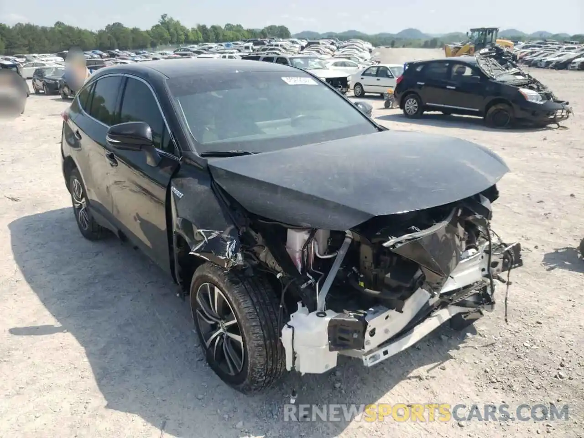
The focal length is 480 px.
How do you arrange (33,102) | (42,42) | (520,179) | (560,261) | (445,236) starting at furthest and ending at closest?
1. (42,42)
2. (33,102)
3. (520,179)
4. (560,261)
5. (445,236)

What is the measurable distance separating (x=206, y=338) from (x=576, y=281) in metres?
3.30

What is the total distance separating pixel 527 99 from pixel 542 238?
310 inches

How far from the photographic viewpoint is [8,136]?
495 inches

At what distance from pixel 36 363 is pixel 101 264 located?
5.52ft

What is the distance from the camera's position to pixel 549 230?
5.47 metres

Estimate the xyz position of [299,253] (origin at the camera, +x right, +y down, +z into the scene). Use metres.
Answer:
(0.05, 0.20, 2.79)

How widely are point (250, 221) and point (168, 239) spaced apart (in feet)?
3.00

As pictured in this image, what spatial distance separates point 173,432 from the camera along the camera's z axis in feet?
9.10

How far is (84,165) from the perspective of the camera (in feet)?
16.2

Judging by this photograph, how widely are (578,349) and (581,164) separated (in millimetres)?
6141

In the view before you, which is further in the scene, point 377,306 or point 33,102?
point 33,102

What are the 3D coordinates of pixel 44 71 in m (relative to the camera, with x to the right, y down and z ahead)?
(-12.56, -7.50, 24.55)

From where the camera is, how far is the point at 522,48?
61.0 m

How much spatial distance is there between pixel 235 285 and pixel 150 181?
119cm

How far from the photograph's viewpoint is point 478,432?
8.96 ft

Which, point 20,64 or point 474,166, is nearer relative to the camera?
point 474,166

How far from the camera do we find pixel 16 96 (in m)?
9.34

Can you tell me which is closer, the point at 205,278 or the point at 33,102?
the point at 205,278

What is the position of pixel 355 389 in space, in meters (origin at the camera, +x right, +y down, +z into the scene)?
(0.40, 1.09, 3.08)

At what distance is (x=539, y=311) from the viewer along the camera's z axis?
3857mm

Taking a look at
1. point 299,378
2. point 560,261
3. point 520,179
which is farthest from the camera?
point 520,179

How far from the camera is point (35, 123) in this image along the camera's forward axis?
48.8 feet
